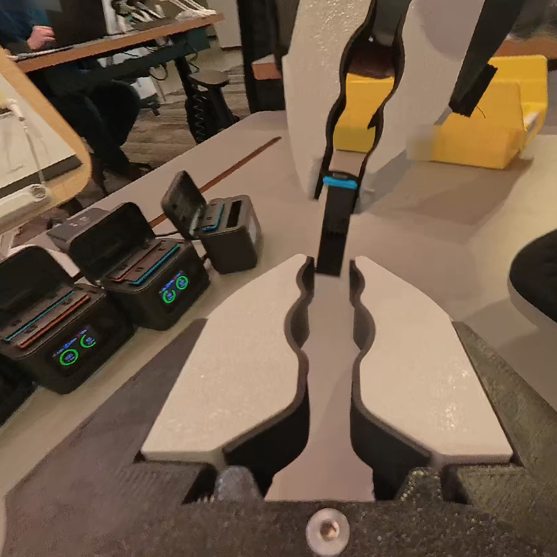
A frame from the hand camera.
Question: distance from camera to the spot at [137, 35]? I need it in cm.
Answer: about 171.7 cm

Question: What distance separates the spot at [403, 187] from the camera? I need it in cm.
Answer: about 43.5 cm

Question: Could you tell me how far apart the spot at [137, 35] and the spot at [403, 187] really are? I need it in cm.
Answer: about 176.2 cm

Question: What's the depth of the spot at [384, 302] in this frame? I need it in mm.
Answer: about 97 mm

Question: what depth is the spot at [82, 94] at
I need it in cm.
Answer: about 204.7 cm

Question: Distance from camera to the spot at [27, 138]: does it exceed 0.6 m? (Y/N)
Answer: N

